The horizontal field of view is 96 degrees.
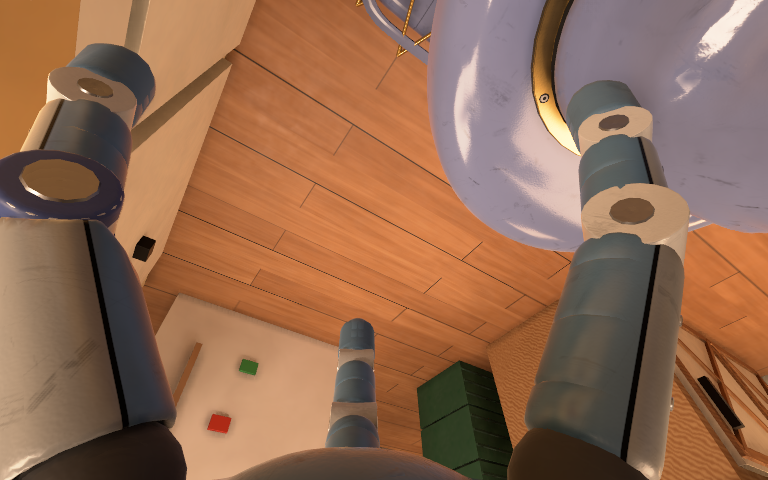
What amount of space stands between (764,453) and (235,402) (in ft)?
6.752

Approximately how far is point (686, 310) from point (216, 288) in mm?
2496

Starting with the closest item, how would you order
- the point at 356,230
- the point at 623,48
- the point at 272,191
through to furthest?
the point at 623,48
the point at 272,191
the point at 356,230

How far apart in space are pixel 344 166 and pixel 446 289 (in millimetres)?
839

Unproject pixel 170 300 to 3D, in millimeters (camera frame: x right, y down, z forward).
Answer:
(-1088, 308, 1784)

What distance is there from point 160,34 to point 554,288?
1825 millimetres

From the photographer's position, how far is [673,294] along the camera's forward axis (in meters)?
0.059

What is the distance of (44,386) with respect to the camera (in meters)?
0.044

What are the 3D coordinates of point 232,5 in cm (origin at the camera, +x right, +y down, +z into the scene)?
(-32.1, -49.7, 74.3)

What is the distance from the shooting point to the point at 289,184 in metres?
1.349

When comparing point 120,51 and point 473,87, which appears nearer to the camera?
point 120,51

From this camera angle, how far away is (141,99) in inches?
3.73

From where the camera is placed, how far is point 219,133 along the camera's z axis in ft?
3.970

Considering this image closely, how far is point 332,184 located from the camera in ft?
4.436

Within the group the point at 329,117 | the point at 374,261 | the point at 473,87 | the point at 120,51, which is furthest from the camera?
the point at 374,261

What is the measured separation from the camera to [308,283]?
5.640 ft

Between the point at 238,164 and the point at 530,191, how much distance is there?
123.5 centimetres

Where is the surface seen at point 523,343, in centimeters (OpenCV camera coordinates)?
(75.6, 56.1, 189.7)

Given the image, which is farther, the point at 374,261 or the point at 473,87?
the point at 374,261

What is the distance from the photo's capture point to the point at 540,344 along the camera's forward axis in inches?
71.17

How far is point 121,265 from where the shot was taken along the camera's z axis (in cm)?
6.0

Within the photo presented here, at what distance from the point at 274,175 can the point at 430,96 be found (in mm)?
1169

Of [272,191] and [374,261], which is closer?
[272,191]
